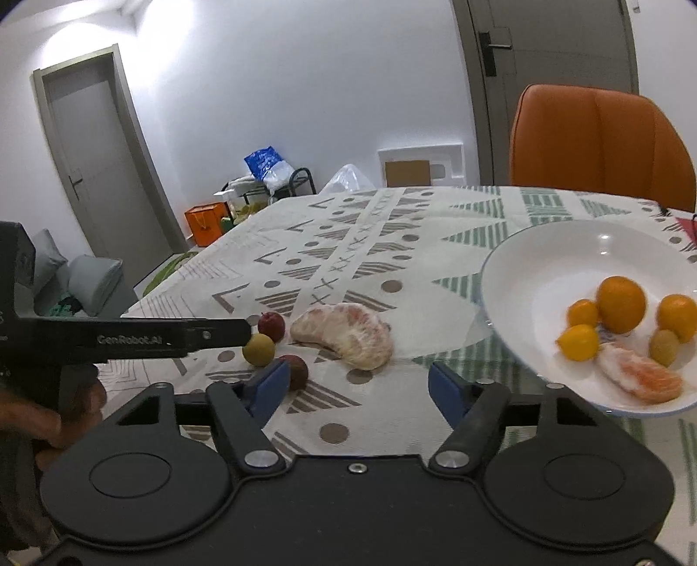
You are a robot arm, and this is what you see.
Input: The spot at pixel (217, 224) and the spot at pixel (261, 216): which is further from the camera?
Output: That's the spot at pixel (217, 224).
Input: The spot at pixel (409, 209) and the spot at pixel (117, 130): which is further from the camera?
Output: That's the spot at pixel (117, 130).
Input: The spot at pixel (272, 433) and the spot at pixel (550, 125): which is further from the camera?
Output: That's the spot at pixel (550, 125).
